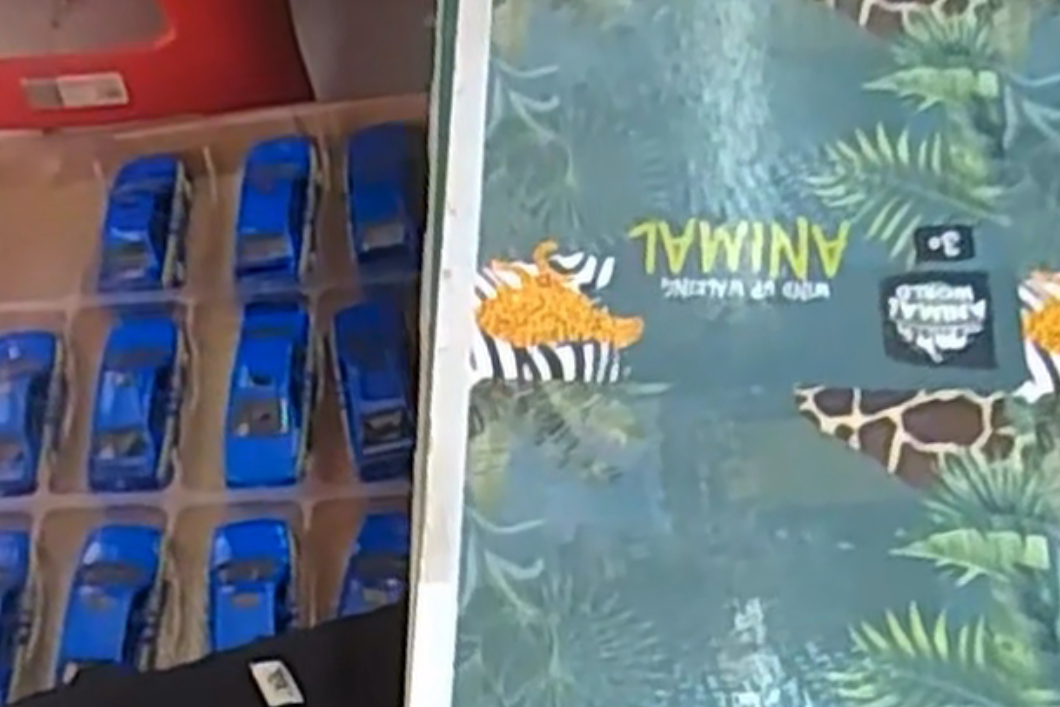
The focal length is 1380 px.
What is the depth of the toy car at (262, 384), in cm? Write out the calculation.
Edge pixels: (278, 300), (261, 491)
Real span ≈ 12.1 cm
Span in the image = √((278 − 261)² + (491 − 300)²) = 192 px
Distance from the camera = focal length × real span / span in the image = 1380 × 12.1 / 192 = 87.0 cm
